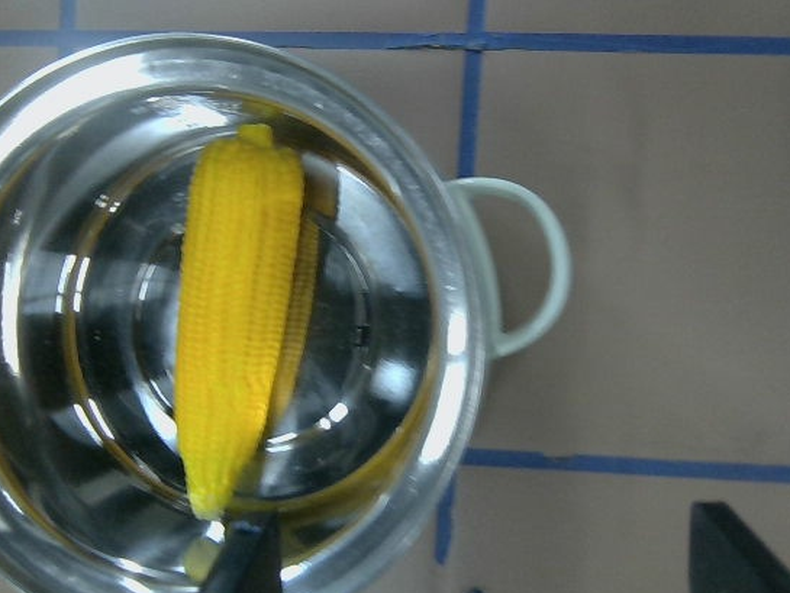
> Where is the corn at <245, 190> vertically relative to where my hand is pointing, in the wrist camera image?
Up 82 mm
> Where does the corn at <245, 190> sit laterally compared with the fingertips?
Left 95 mm
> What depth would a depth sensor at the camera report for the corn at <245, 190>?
Around 297 mm
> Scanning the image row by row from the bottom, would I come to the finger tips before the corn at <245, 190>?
Yes
